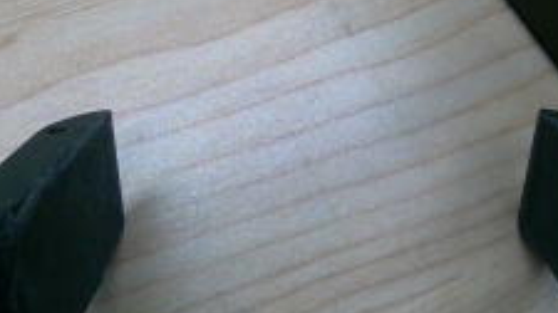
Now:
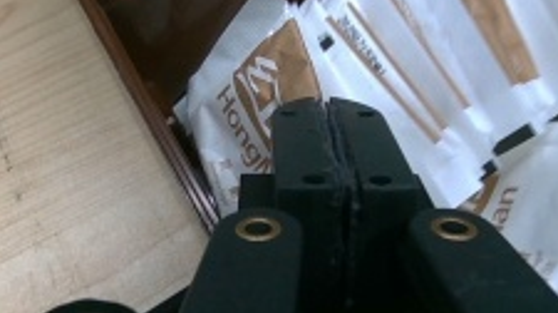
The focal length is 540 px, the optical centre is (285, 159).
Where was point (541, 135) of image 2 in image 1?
out of view
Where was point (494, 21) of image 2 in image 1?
out of view
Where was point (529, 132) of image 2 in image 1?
out of view
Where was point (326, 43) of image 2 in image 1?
out of view
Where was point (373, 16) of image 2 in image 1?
out of view
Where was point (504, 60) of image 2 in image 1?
out of view
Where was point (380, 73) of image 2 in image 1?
out of view
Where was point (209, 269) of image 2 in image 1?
on the gripper
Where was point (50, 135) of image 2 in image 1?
out of view
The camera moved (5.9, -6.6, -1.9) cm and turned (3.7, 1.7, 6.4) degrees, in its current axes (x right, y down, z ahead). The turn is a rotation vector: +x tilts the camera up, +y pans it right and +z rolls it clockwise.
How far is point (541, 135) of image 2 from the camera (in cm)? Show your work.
Match in image 1: out of view, so can't triangulate
Depth by eye ≈ 11.3 cm
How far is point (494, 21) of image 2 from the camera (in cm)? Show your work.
Match in image 1: out of view, so can't triangulate
Depth by eye ≈ 12.7 cm
